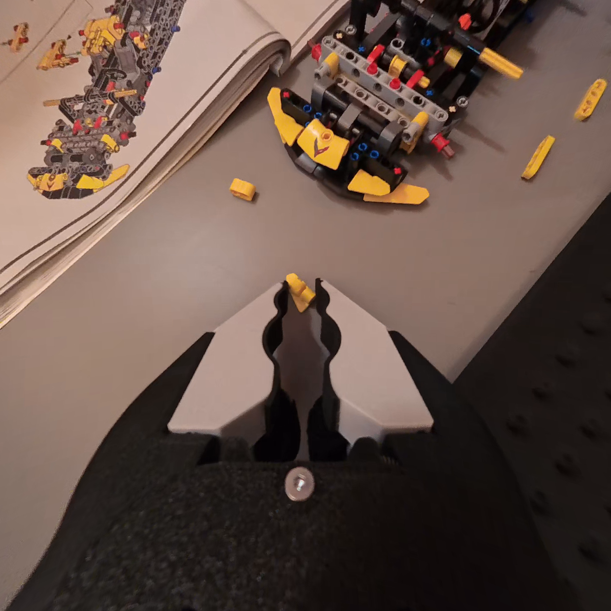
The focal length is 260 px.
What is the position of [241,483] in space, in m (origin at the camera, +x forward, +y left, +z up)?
(0.050, 0.012, -0.034)

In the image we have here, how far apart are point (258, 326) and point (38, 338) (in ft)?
0.503

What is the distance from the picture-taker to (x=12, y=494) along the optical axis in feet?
0.460

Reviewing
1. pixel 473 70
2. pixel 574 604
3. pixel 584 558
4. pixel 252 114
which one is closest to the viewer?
pixel 574 604

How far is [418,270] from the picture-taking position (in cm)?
15.8

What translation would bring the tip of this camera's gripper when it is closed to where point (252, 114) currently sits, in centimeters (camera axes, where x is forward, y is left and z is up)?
(2.2, 3.6, 11.6)

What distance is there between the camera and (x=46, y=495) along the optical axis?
0.140 meters

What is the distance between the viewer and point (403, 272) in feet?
0.517

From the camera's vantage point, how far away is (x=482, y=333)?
0.151m

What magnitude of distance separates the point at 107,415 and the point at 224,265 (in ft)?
0.358

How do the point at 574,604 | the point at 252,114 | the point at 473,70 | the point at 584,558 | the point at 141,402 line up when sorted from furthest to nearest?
the point at 252,114, the point at 473,70, the point at 584,558, the point at 141,402, the point at 574,604

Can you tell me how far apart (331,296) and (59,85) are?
23.5 centimetres

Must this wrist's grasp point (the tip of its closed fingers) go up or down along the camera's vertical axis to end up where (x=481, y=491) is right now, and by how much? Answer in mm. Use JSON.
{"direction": "down", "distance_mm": 52}

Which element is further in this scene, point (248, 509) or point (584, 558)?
point (584, 558)

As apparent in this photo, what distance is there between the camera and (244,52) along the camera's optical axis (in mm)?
157

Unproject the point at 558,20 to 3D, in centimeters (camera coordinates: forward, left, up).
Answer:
(18.4, -18.1, 20.4)

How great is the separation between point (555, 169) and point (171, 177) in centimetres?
25.1

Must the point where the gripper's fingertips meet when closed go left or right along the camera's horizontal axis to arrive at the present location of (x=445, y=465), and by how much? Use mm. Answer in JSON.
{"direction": "right", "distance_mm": 31}

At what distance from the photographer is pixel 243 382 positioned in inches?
2.95

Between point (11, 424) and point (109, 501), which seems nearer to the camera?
point (109, 501)

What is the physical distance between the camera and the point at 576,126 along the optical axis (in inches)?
6.74

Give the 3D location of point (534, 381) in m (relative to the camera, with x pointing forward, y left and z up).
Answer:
(0.128, -0.114, -0.038)

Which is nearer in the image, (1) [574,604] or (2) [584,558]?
(1) [574,604]

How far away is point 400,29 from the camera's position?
167 millimetres

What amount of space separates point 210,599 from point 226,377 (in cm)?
4.5

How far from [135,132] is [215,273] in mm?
108

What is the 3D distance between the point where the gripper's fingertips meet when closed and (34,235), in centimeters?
17.3
